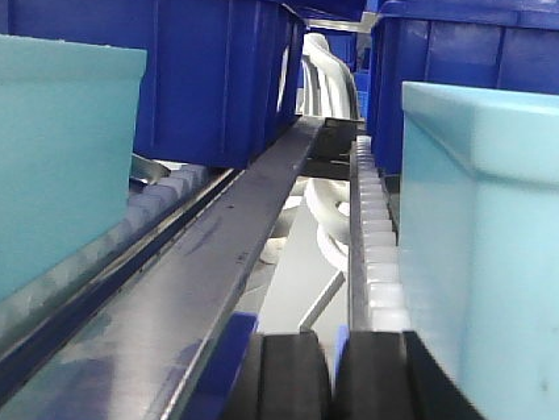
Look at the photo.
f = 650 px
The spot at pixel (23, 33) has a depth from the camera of 58.5 cm.
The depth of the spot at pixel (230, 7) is 57.0 cm.
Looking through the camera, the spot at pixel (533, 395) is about 18.3 cm away.
